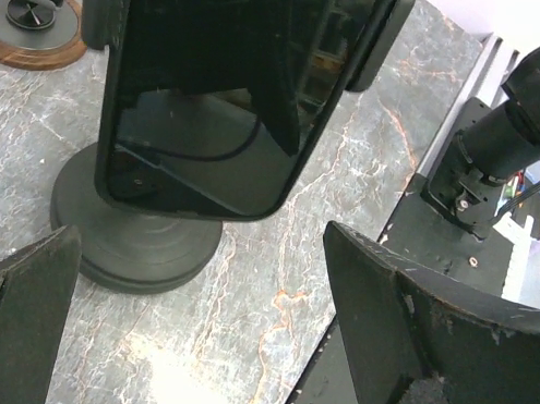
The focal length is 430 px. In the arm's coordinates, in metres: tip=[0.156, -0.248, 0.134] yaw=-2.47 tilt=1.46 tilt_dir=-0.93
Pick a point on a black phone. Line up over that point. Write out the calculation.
Black phone: pixel (212, 84)
Spot straight below the gripper: (134, 326)
Offset right in the image ~ -0.009 m, ignoring height (the point only appears right of the landing spot because of the viewpoint)
Offset up in the image ~ 0.034 m
Image right, in the arm's axes = (cos(yaw), sin(yaw)) = (cos(-2.47), sin(-2.47)) = (-0.783, -0.622)
Image up, in the arm's axes = (-sin(yaw), cos(yaw)) = (0.622, -0.783)
Move = offset right * image right + offset up * image up = -0.009 * (-0.783, -0.622) + 0.034 * (0.622, -0.783) = (0.028, -0.021) m
Goal = tip + move = (0.156, -0.248) + (0.028, -0.021) = (0.184, -0.269) m
Length of the move = sqrt(0.028**2 + (-0.021)**2) = 0.035 m
Lined up to begin with (within 0.02 m)? 0.035 >= 0.02, so no
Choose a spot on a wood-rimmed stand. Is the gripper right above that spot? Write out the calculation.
Wood-rimmed stand: pixel (16, 22)
Spot straight below the gripper: (134, 326)
Offset right in the image ~ -0.112 m
Offset up in the image ~ 0.208 m
Image right, in the arm's axes = (cos(yaw), sin(yaw)) = (cos(-2.47), sin(-2.47)) = (-0.783, -0.622)
Image up, in the arm's axes = (-sin(yaw), cos(yaw)) = (0.622, -0.783)
Move = offset right * image right + offset up * image up = -0.112 * (-0.783, -0.622) + 0.208 * (0.622, -0.783) = (0.217, -0.093) m
Goal = tip + move = (0.156, -0.248) + (0.217, -0.093) = (0.373, -0.341) m
Length of the move = sqrt(0.217**2 + (-0.093)**2) = 0.236 m
Lined up (within 0.02 m)? 0.236 >= 0.02, so no
